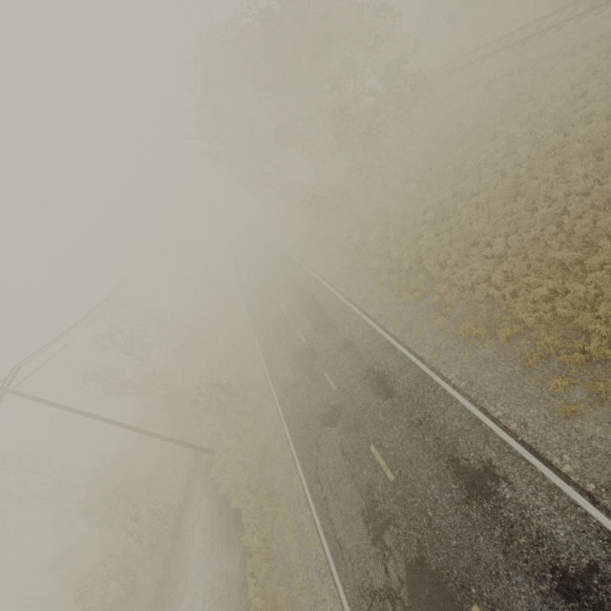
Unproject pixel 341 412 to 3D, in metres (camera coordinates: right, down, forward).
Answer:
(1.64, 4.91, 13.96)

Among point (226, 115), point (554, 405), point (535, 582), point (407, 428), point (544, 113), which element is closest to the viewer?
point (535, 582)

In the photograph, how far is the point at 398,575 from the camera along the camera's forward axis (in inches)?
352

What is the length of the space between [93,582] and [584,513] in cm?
2451

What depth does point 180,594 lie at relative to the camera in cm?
1611

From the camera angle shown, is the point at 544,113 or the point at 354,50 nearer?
the point at 544,113

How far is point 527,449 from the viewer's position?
8461 millimetres

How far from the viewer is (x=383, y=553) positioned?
9.55 meters

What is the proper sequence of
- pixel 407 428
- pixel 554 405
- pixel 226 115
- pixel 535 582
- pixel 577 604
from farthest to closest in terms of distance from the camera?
pixel 226 115, pixel 407 428, pixel 554 405, pixel 535 582, pixel 577 604

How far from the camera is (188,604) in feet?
50.4

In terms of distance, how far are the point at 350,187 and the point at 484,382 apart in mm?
23038

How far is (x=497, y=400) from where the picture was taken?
9.77 m

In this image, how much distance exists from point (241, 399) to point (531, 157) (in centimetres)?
2169

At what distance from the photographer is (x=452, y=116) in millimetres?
21703

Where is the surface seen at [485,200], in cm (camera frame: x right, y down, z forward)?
(879, -515, 1491)

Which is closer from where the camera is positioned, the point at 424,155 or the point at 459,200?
the point at 459,200

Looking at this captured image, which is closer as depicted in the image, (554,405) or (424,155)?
(554,405)

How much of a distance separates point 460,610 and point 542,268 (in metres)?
10.2

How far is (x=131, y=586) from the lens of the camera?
707 inches

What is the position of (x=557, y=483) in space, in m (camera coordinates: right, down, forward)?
(6.29, 4.45, 7.63)

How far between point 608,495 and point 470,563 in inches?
144
